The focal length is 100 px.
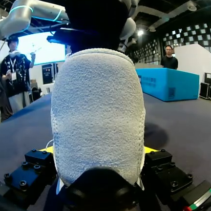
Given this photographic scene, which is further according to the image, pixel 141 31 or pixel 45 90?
pixel 141 31

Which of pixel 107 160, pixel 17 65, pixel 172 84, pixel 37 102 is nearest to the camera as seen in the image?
pixel 107 160

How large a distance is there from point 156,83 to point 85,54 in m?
0.455

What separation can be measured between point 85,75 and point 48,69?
5.114m

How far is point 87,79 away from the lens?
60 mm

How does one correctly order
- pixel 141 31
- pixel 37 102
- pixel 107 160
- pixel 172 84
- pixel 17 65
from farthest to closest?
pixel 141 31
pixel 17 65
pixel 37 102
pixel 172 84
pixel 107 160

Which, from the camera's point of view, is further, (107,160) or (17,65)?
(17,65)

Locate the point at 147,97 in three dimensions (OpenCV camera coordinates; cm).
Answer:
(20.3, -4.2, 47.0)

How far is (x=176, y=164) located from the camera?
0.102 m

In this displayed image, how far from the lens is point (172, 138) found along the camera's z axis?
0.537 ft

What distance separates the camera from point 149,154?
0.075 metres

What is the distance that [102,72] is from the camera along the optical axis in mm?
61

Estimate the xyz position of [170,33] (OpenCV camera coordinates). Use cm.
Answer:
(387.3, -414.7, 397.4)

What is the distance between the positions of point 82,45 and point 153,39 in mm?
6969

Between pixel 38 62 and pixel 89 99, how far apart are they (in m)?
1.972

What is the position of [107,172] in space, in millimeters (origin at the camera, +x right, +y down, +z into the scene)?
(1, 37, 48)

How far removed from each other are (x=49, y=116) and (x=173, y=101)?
48.6 centimetres

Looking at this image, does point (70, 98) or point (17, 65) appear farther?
point (17, 65)

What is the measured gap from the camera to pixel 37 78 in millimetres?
3689

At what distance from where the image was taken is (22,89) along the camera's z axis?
1.056 m

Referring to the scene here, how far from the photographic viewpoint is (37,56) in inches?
55.13

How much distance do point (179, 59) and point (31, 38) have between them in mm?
6360

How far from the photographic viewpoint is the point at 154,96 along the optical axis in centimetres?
45.6
